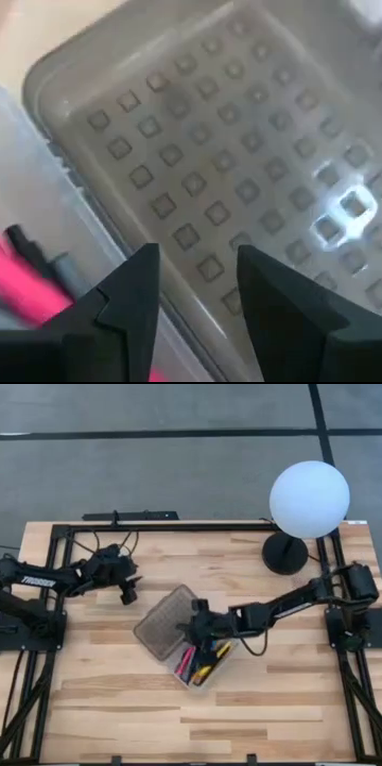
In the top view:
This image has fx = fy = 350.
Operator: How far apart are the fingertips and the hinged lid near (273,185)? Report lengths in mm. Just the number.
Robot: 86
